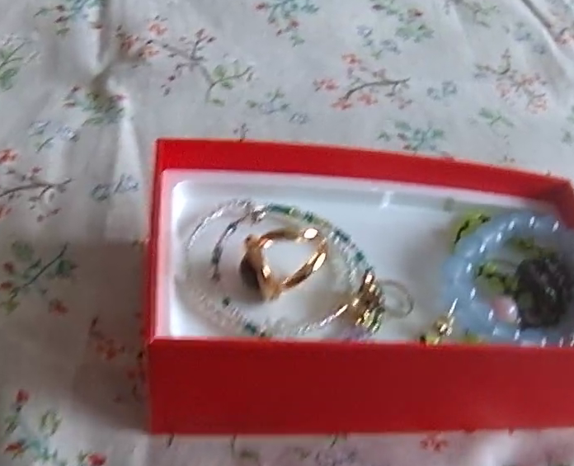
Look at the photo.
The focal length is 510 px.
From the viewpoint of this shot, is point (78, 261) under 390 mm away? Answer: Yes
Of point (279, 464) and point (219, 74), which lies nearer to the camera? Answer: Point (279, 464)
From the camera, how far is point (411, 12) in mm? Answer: 405 mm
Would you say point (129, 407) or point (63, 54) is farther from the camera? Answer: Point (63, 54)
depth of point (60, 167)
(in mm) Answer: 275 mm
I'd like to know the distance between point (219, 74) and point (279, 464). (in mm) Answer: 227 mm
